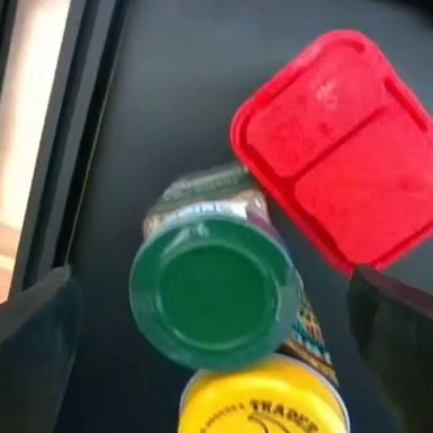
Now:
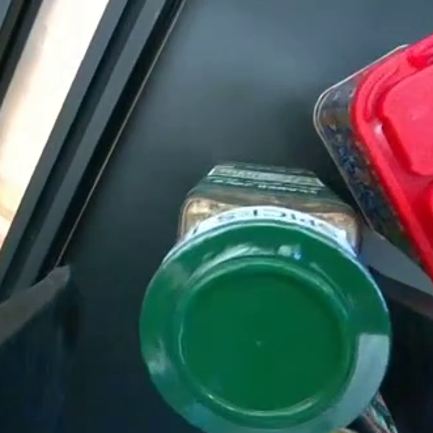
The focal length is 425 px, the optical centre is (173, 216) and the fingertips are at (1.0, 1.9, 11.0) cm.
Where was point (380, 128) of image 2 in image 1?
[250, 150]
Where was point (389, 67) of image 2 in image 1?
[246, 109]
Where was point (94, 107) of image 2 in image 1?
[64, 147]
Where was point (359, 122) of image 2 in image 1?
[235, 147]
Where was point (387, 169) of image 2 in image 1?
[262, 176]
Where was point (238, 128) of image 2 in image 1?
[181, 149]
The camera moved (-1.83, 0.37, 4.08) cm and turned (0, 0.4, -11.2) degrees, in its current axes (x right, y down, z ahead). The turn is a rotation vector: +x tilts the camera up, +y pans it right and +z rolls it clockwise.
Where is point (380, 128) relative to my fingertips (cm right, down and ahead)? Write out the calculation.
Same point in image 1: (250, 150)
Lens distortion: small
With the camera's turn undone = (250, 150) rotated by (0, -0.4, 11.2) degrees = (258, 166)
Shift in x = 258 - 380 = -122 px
Pixels from centre = 258 - 173 = 85 px
Depth = (focal length * move right - pixels from centre * move ahead) / shift = (425 * (-1.83) - 85 * 4.08) / (-122) = (-777.75 - 346.8) / (-122) = -1124.55 / (-122) = 9.2 cm
Right of the camera = (x - centre x) * depth / focal length = (380 - 173) * 9.2 / 425 = 4.5 cm
Down from the camera = (y - centre y) * depth / focal length = (128 - 216) * 9.2 / 425 = -1.9 cm
From the fingertips = (right, down, depth) - fingertips = (4.5, -1.9, 9.2) - (1.0, 1.9, 11.0) = (3.5, -3.8, -1.8) cm
Between the fingers? no
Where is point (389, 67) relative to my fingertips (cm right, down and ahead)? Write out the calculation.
Same point in image 1: (246, 109)
Lens distortion: small
With the camera's turn undone = (246, 109) rotated by (0, -0.4, 11.2) degrees = (262, 125)
Shift in x = 262 - 389 = -127 px
Pixels from centre = 262 - 173 = 89 px
Depth = (focal length * move right - pixels from centre * move ahead) / shift = (425 * (-1.83) - 89 * 4.08) / (-127) = (-777.75 - 363.12) / (-127) = -1140.87 / (-127) = 9.0 cm
Right of the camera = (x - centre x) * depth / focal length = (389 - 173) * 9.0 / 425 = 4.6 cm
Down from the camera = (y - centre y) * depth / focal length = (67 - 216) * 9.0 / 425 = -3.2 cm
From the fingertips = (right, down, depth) - fingertips = (4.6, -3.2, 9.0) - (1.0, 1.9, 11.0) = (3.6, -5.1, -2.0) cm
Between the fingers? no
